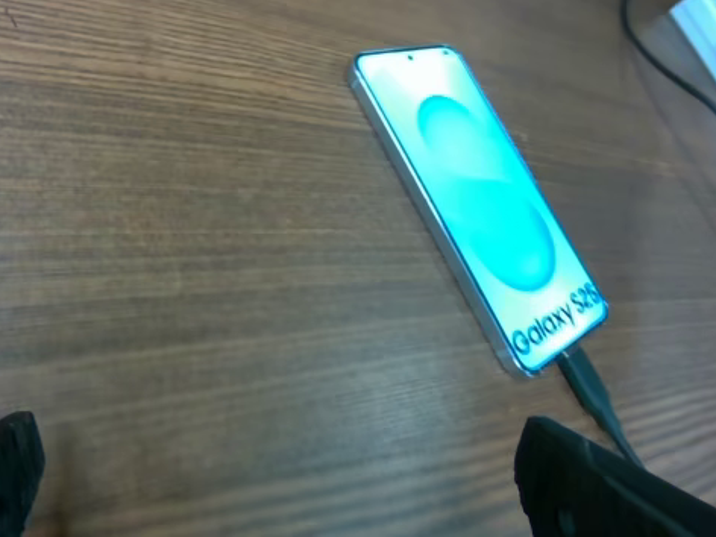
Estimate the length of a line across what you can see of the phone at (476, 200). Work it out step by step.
Real span: about 14.4 cm
Edges: (390, 50), (563, 349)
Span in pixels = sqrt((563 - 390)^2 + (349 - 50)^2) = 345 px
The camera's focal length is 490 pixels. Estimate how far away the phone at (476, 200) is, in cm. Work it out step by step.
Distance = focal length * real span / span in pixels = 490 * 14.4 / 345 = 20.5 cm
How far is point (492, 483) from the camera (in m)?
0.17
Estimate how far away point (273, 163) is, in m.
0.17
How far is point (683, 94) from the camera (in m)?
0.38
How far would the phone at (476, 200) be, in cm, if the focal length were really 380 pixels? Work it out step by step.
Distance = focal length * real span / span in pixels = 380 * 14.4 / 345 = 15.9 cm
